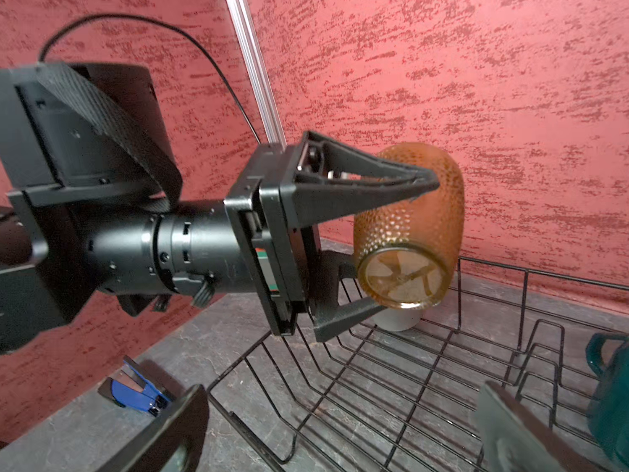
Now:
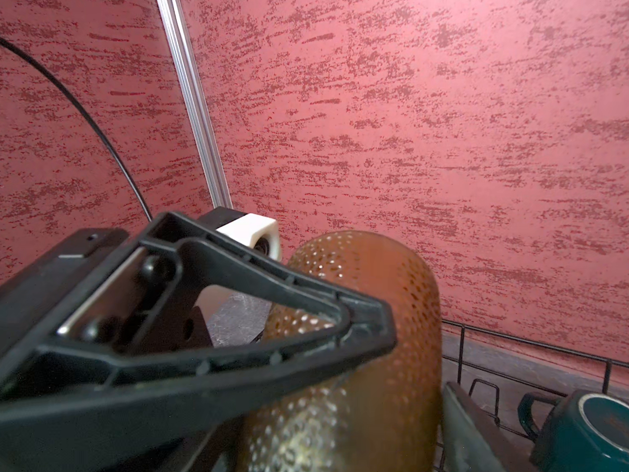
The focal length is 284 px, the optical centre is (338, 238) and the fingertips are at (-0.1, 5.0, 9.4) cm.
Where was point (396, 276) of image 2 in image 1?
[436, 164]
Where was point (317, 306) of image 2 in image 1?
[396, 173]
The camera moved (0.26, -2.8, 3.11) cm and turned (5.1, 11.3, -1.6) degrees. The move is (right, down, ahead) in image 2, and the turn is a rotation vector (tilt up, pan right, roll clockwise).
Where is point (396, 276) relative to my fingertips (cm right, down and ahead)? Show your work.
In image 1: (436, 164)
Lens distortion: small, but non-square pixels can throw off triangulation
Depth by eye ≈ 9.9 cm
Right of the camera = (x - centre x) * depth / focal length = (396 - 338) * 9.9 / 284 = 2.0 cm
Down from the camera = (y - centre y) * depth / focal length = (276 - 238) * 9.9 / 284 = 1.3 cm
From the fingertips = (right, down, depth) - fingertips = (2.0, 1.3, 9.9) - (-0.1, 5.0, 9.4) = (2.1, -3.7, 0.5) cm
If I closed now, would that point be between the fingertips? no
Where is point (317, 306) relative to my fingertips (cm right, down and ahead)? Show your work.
In image 1: (396, 173)
Lens distortion: small, but non-square pixels can throw off triangulation
Depth by eye ≈ 8.4 cm
Right of the camera = (x - centre x) * depth / focal length = (317 - 338) * 8.4 / 284 = -0.6 cm
Down from the camera = (y - centre y) * depth / focal length = (306 - 238) * 8.4 / 284 = 2.0 cm
From the fingertips = (right, down, depth) - fingertips = (-0.6, 2.0, 8.4) - (-0.1, 5.0, 9.4) = (-0.5, -3.0, -1.0) cm
If I closed now, would that point be between the fingertips? no
